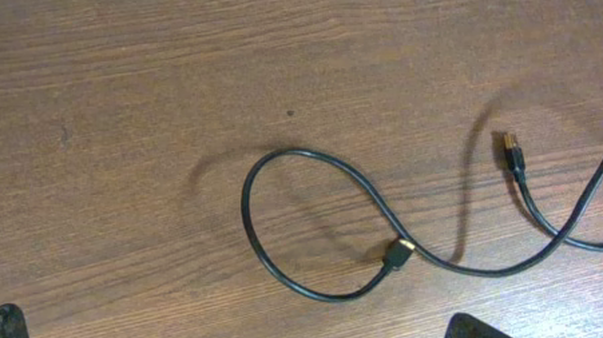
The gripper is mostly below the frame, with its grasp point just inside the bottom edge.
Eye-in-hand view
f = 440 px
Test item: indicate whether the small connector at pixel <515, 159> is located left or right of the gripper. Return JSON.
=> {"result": "right"}
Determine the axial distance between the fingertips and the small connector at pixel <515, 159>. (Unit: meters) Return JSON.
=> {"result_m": 0.255}
